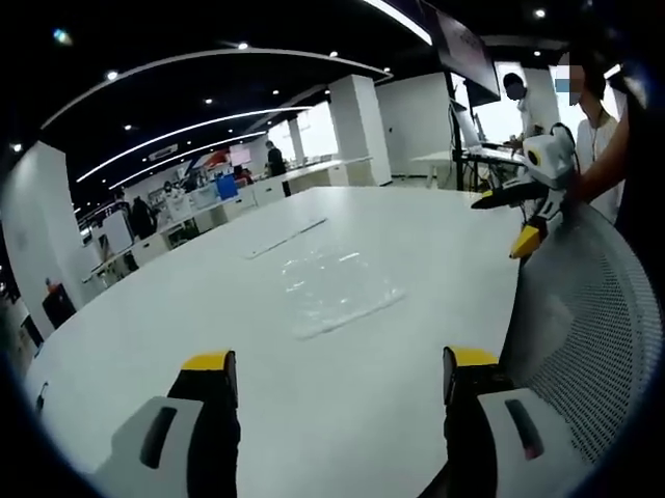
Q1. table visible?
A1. yes

